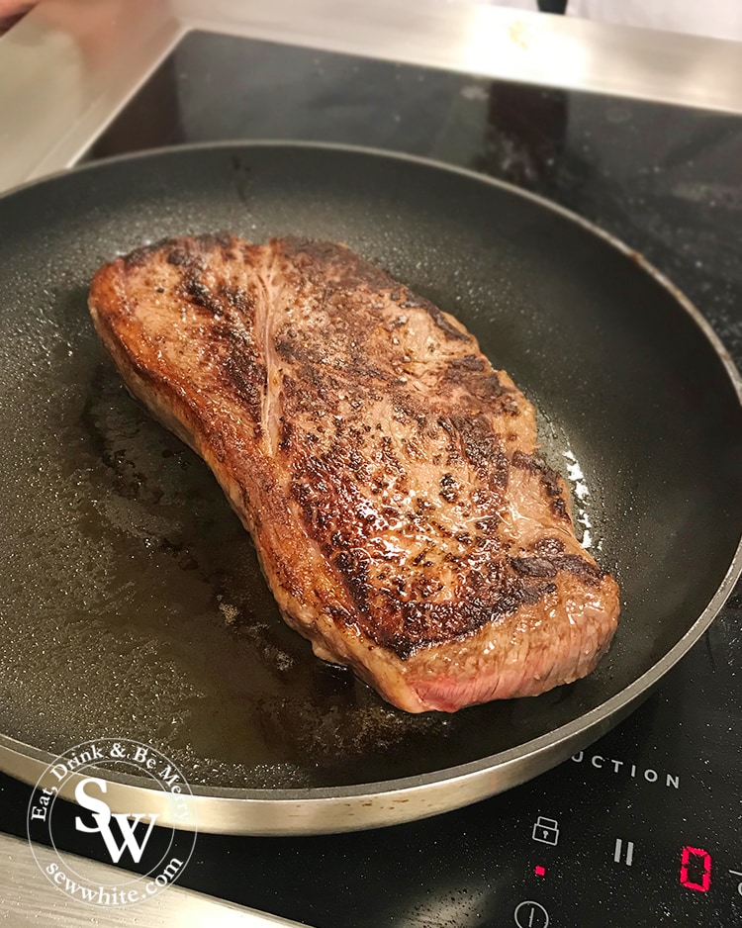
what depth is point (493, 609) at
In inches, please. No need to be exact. Approx. 13 in.
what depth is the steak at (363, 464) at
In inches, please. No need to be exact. Approx. 14 in.
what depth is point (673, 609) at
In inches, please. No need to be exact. Approx. 14 in.
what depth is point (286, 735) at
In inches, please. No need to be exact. Approx. 13 in.
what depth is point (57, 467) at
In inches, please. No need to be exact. Approx. 15 in.
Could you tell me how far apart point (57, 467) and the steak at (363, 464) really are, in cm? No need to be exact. Approx. 10 cm.
